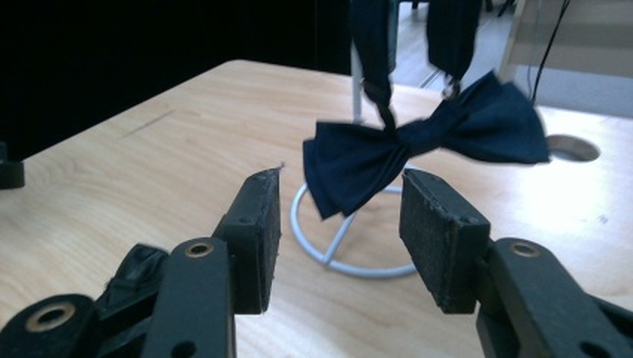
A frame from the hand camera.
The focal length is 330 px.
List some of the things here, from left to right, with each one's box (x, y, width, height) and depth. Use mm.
1. white wire stand: [290, 183, 125, 96]; 233 mm
2. navy blue bow tie: [303, 73, 246, 146]; 149 mm

